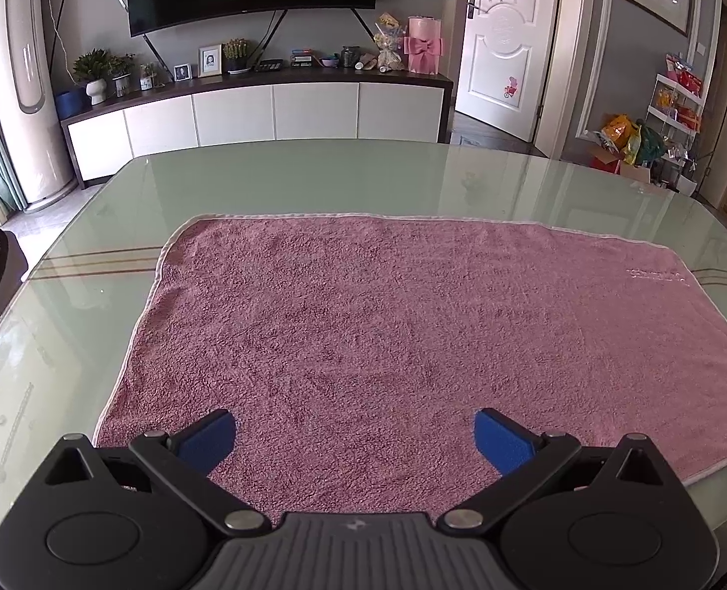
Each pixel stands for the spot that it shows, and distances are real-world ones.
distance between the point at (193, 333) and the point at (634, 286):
46.6 cm.
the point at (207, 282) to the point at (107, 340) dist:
10.7 cm.
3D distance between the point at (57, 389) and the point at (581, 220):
63.8 cm.
